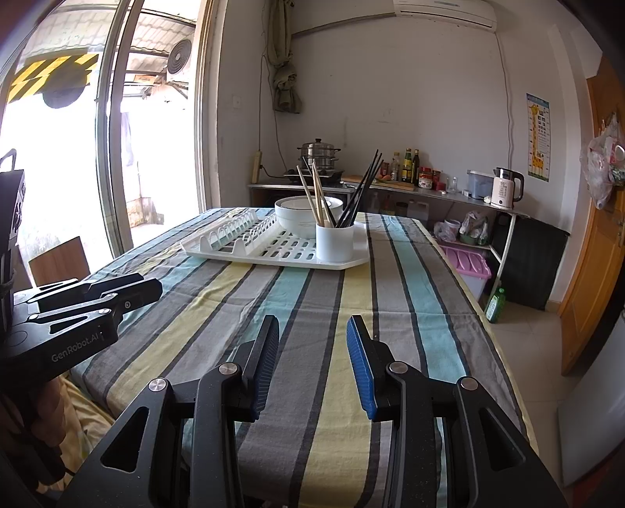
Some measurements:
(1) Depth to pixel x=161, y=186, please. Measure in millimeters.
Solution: roughly 2625 mm
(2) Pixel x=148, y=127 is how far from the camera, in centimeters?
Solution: roughly 214.3 cm
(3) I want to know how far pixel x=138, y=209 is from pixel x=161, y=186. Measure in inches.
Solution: roughly 32.7 in
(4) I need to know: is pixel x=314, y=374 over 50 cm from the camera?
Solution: no
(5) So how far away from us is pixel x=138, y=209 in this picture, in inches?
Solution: roughly 118.4 in
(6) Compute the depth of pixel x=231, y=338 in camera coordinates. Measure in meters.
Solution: roughly 0.254 m
